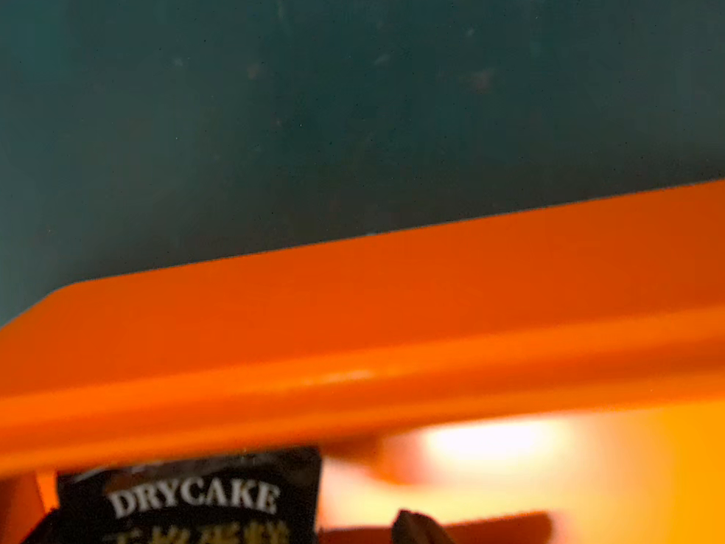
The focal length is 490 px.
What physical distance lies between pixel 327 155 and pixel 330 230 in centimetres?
1.3

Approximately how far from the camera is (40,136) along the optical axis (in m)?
0.085

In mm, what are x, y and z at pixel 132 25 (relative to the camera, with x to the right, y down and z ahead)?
(-42, -43, 83)

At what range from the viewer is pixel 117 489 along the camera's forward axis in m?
0.069

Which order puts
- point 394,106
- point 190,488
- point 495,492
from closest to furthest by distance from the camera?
point 190,488 → point 394,106 → point 495,492

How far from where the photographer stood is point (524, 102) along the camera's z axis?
9.5 centimetres

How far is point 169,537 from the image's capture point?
0.071 metres

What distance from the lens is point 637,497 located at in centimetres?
11.8

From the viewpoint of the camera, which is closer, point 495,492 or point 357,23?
point 357,23

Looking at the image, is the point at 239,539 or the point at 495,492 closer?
the point at 239,539

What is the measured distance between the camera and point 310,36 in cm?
8.8

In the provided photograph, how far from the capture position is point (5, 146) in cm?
8.5

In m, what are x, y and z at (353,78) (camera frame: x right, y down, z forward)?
(-0.003, -0.032, 0.090)

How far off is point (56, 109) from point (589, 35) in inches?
3.76

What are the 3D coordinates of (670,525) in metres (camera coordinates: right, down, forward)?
(0.060, 0.048, 0.120)

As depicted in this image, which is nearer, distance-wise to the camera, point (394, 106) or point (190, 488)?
point (190, 488)

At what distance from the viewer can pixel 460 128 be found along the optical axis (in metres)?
0.095

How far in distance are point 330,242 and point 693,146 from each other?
0.208 feet

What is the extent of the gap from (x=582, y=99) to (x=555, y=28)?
0.012m

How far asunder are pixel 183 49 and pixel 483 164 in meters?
0.058

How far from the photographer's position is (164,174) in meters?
0.090

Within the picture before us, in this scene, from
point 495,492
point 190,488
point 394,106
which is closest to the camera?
point 190,488

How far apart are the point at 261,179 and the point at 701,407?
0.094 metres
